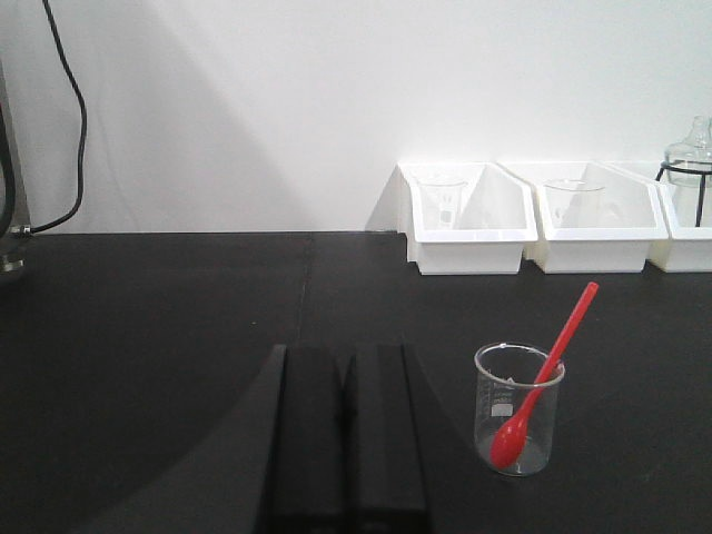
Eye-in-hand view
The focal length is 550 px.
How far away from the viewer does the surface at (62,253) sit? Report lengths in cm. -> 80.9 cm.
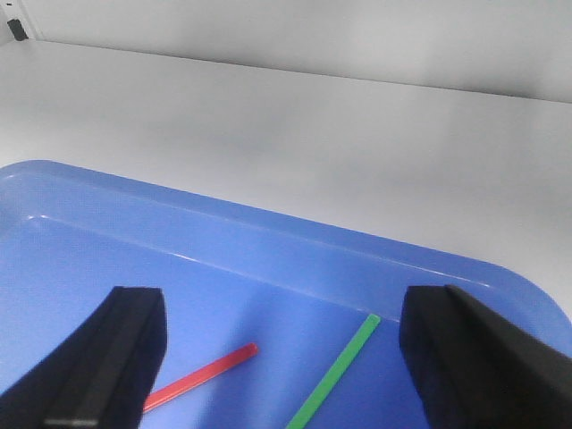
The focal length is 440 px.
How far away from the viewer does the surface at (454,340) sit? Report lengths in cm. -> 8.8 cm.
